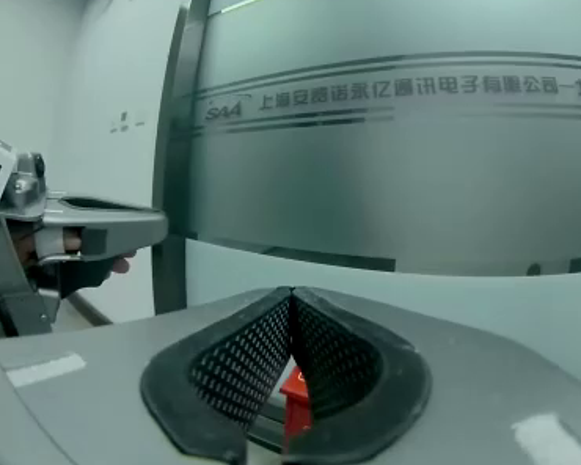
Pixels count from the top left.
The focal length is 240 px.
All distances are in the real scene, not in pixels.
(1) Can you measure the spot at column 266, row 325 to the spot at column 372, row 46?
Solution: In the real scene, the spot at column 266, row 325 and the spot at column 372, row 46 are separated by 82.6 cm, point to point.
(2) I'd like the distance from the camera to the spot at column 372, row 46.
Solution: The z-distance from the camera to the spot at column 372, row 46 is 57.5 cm.
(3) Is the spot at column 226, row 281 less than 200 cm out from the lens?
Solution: Yes
